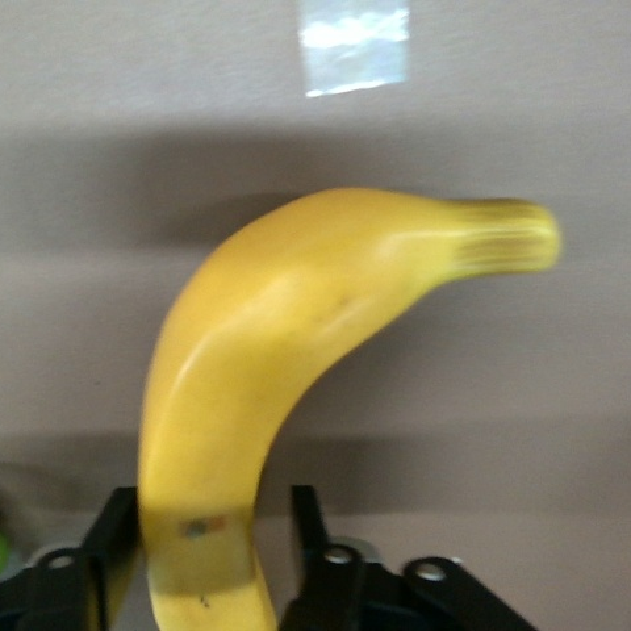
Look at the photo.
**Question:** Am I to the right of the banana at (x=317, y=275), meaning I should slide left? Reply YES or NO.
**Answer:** NO

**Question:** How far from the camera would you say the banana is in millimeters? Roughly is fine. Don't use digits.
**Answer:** One hundred five millimetres

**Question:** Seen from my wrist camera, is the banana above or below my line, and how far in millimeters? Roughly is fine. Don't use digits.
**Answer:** Seventy-seven millimetres up

